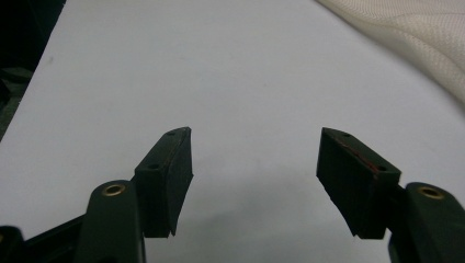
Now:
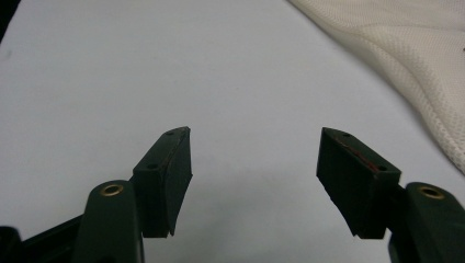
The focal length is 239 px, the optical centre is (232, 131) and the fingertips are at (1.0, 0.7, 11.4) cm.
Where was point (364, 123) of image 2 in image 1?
[400, 117]
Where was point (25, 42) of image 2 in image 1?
[64, 48]
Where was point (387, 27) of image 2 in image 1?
[424, 16]
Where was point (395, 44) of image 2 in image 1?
[434, 33]
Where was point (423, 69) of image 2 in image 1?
out of view
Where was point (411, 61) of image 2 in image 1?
[455, 50]
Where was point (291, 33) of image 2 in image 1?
[317, 29]
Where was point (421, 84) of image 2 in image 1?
out of view
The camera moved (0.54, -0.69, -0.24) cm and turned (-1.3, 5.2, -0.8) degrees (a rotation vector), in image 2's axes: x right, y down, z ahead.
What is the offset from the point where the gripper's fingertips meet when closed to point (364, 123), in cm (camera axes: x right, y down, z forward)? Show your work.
In image 1: (400, 117)
Lens distortion: small
Without the rotation = (400, 117) rotated by (1.3, -5.2, 0.8) degrees = (370, 115)
Shift in y = 115 − 123 = -8 px, too small to triangulate
Depth by eye ≈ 19.8 cm
Right of the camera = (x − centre x) × depth ÷ focal length = (364 − 232) × 19.8 ÷ 239 = 10.9 cm
Down from the camera = (y − centre y) × depth ÷ focal length = (123 − 131) × 19.8 ÷ 239 = -0.7 cm
From the fingertips = (right, down, depth) − fingertips = (10.9, -0.7, 19.8) − (1.0, 0.7, 11.4) = (9.9, -1.4, 8.4) cm
If I closed now, would that point be between the fingertips? no
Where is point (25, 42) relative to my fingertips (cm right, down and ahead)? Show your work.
In image 1: (64, 48)
Lens distortion: small
Without the rotation = (64, 48) rotated by (1.3, -5.2, 0.8) degrees = (29, 33)
Shift in y = 33 − 42 = -9 px, too small to triangulate
Depth by eye ≈ 19.8 cm
Right of the camera ≈ -17.3 cm
Down from the camera ≈ -7.5 cm
From the fingertips = (right, down, depth) − fingertips = (-17.3, -7.5, 19.8) − (1.0, 0.7, 11.4) = (-18.3, -8.2, 8.4) cm
If I closed now, would that point be between the fingertips? no
